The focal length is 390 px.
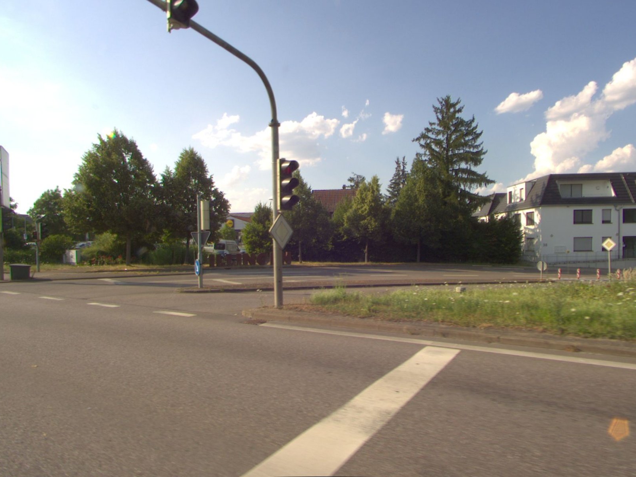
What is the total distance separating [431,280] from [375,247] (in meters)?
17.0

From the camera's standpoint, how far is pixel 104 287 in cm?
1615

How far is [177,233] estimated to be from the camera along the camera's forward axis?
101 feet

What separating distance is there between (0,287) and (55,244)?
23445mm

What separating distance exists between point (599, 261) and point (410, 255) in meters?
20.0

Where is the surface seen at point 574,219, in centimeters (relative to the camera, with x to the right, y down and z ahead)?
(2813, -197, 4265)

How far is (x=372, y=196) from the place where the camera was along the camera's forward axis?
35.8m

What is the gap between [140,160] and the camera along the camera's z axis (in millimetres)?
29554

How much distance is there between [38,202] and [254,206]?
26.4 metres

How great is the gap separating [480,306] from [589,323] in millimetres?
2038

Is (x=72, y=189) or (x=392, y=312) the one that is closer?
(x=392, y=312)

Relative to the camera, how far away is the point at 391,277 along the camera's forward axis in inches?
1018

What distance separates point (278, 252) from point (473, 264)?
1999 centimetres

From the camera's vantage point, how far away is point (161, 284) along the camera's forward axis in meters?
18.0

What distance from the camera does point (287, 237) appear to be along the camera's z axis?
9335mm

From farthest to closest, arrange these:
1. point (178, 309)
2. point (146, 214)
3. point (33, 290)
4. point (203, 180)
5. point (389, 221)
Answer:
1. point (389, 221)
2. point (203, 180)
3. point (146, 214)
4. point (33, 290)
5. point (178, 309)

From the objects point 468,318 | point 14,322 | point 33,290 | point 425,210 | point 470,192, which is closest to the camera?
point 468,318

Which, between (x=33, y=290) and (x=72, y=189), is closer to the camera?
(x=33, y=290)

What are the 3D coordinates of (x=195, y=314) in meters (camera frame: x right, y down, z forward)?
(-2.86, 1.72, 9.13)

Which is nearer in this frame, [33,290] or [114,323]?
[114,323]

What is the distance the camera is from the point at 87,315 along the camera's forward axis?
9314 mm

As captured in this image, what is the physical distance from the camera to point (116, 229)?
2982 cm

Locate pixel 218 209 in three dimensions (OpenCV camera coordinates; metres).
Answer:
(-8.26, -2.35, 32.65)
